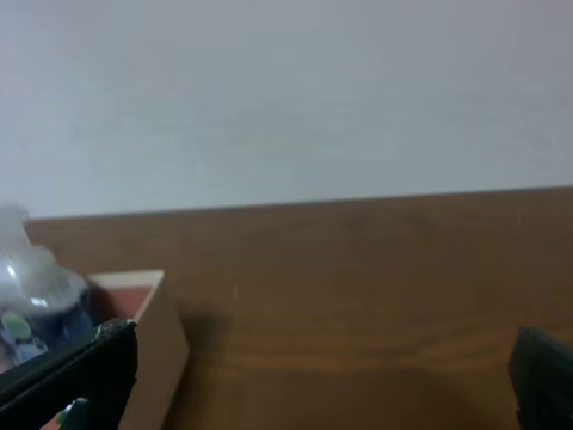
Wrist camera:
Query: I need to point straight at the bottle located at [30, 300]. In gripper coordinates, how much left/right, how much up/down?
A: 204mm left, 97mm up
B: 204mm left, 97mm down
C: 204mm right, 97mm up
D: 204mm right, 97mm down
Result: B
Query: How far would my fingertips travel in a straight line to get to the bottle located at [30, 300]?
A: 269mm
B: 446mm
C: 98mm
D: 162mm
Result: A
